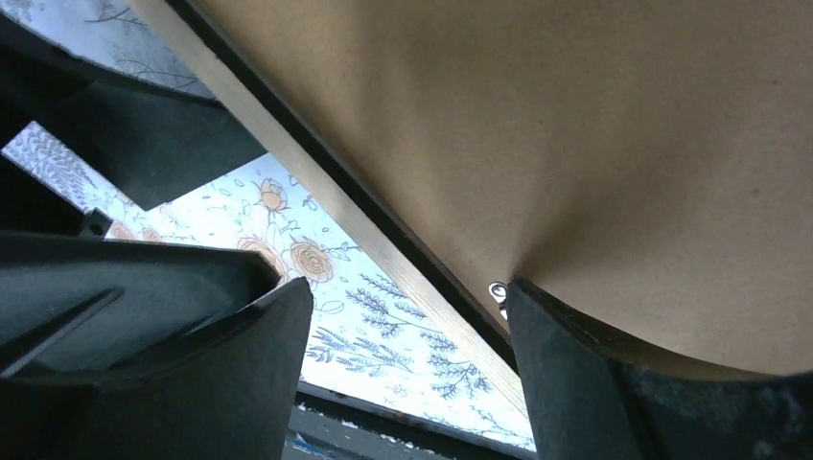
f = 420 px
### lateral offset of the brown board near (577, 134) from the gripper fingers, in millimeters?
Roughly 47 millimeters to the right.

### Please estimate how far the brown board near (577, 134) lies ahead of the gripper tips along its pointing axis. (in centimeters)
Looks like 1.2 centimeters.

